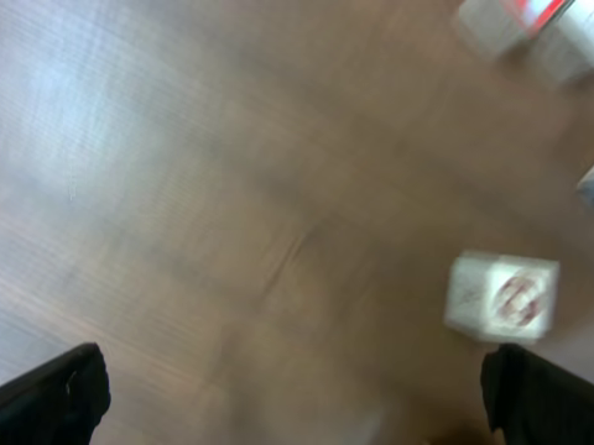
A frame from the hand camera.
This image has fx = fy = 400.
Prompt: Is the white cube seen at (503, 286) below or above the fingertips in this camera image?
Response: In the camera image, the white cube seen at (503, 286) is above the fingertips.

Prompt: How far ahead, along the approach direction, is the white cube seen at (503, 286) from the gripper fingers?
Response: Close to 6.9 cm.

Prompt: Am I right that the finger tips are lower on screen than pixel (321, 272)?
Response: Yes.

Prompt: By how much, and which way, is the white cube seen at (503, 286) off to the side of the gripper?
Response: For the white cube seen at (503, 286): 8.6 cm to the right.

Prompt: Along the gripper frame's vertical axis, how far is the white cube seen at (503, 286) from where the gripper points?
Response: The up/down offset of the white cube seen at (503, 286) from the tool axis, in the gripper's own frame, is 2.6 cm down.

